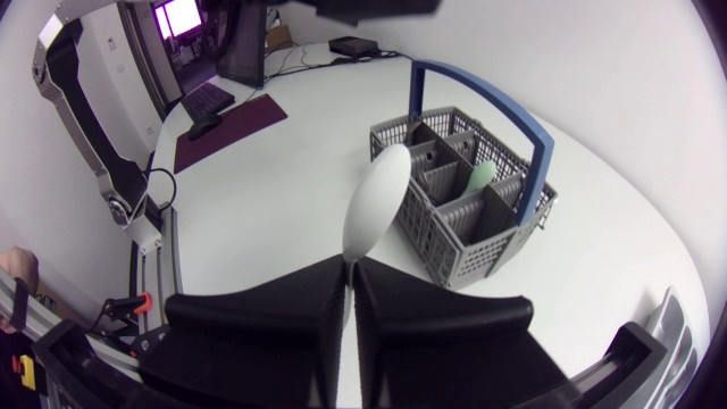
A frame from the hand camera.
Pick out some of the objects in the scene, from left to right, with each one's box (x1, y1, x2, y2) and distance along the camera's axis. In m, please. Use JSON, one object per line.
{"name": "dark red mouse pad", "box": [174, 94, 287, 174], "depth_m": 0.694}
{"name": "black keyboard", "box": [181, 83, 235, 123], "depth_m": 0.849}
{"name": "black computer mouse", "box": [187, 114, 223, 141], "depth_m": 0.689}
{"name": "black monitor", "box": [217, 2, 267, 89], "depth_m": 0.896}
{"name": "brown cardboard box", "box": [265, 25, 293, 52], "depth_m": 1.854}
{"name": "gray cutlery basket", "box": [370, 101, 557, 290], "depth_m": 0.289}

